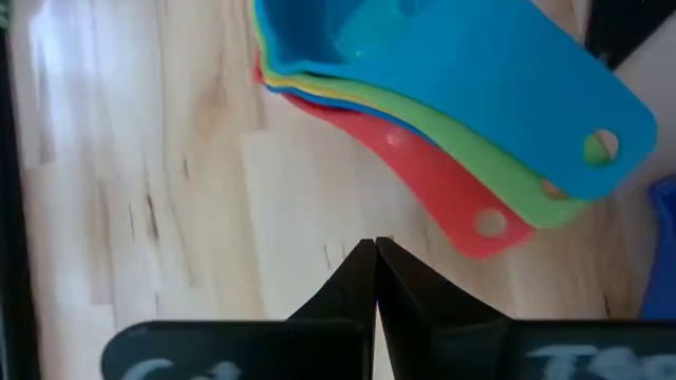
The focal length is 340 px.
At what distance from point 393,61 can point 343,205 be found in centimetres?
9.1

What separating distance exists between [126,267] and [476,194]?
0.238 metres

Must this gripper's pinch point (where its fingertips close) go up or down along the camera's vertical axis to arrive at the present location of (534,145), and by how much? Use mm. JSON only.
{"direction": "up", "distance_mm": 32}

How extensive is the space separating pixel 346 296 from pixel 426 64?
65 mm

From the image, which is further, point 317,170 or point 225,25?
point 225,25

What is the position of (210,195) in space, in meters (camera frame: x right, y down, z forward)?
(-0.080, 0.001, 0.208)

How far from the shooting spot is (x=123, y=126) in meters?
0.238

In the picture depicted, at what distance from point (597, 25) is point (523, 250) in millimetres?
86

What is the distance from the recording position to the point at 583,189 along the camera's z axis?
0.295 feet

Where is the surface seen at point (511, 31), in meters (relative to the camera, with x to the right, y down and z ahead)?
(0.044, -0.042, 0.087)

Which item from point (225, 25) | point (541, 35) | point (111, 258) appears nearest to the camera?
point (541, 35)

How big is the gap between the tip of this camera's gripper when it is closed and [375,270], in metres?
0.029

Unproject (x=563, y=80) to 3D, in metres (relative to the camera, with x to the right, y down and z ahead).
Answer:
(0.057, -0.029, 0.087)

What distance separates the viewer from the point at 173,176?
8.64 inches

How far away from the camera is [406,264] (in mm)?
84

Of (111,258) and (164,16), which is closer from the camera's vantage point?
(164,16)

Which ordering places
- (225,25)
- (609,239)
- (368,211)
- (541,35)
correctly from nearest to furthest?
(541,35)
(609,239)
(368,211)
(225,25)

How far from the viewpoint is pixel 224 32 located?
0.668 ft

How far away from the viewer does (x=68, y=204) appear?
0.858 feet

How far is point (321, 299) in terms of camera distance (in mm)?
66

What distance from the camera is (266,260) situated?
193mm

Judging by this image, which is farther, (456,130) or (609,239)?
(609,239)

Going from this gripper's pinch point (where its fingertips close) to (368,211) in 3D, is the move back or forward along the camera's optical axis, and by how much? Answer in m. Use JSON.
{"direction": "forward", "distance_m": 0.061}

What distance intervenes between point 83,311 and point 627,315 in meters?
0.331

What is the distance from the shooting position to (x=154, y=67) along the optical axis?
226 millimetres

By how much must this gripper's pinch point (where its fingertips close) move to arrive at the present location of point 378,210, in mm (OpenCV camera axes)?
(8, -11, 59)

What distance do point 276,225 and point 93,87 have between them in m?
0.186
